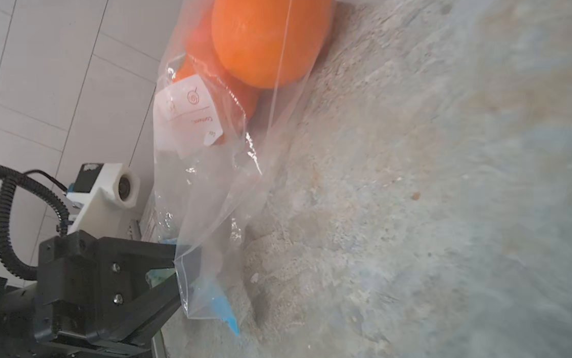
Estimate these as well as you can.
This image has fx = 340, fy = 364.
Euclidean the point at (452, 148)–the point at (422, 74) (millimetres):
43
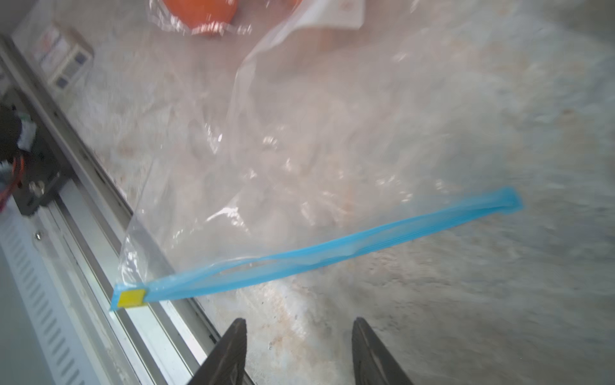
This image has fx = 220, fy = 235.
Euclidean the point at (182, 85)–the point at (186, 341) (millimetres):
236
